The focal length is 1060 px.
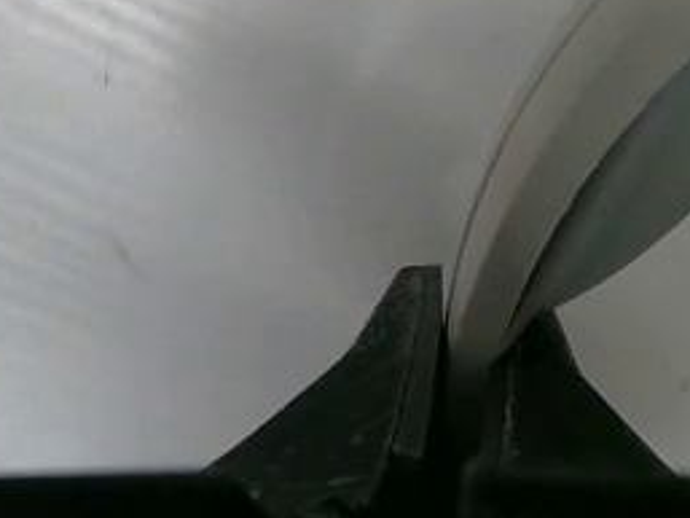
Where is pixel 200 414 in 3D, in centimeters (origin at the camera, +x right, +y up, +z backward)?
(-2.7, -3.0, -21.3)

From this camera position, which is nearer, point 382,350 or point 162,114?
point 382,350

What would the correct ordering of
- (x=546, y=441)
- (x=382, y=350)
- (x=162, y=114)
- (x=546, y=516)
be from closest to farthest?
(x=546, y=516) < (x=546, y=441) < (x=382, y=350) < (x=162, y=114)

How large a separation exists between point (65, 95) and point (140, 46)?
0.016m

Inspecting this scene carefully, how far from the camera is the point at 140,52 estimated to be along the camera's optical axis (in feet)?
0.654

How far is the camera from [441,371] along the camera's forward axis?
0.345ft

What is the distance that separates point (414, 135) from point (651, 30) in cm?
11.7

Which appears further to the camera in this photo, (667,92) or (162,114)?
(162,114)

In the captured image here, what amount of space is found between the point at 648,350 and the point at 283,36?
0.323ft

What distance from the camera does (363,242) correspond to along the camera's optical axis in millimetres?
209

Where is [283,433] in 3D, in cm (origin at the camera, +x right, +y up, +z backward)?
(-0.5, -1.4, -9.1)

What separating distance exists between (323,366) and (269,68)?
0.193 ft

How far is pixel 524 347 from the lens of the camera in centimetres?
10.8

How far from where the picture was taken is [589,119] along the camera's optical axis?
0.093 metres

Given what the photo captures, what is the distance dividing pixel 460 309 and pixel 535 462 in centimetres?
2.9

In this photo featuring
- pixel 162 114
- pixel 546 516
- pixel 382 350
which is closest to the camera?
pixel 546 516

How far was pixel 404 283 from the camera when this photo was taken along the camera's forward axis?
13.8cm

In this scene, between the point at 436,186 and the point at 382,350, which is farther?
the point at 436,186

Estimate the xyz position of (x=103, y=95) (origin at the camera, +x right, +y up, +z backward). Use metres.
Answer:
(-0.043, 0.030, -0.200)

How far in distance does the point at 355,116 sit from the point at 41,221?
0.060 meters

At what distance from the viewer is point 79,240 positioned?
8.07 inches

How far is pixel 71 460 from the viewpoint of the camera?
21.3 cm

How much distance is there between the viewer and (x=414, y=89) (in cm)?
20.4
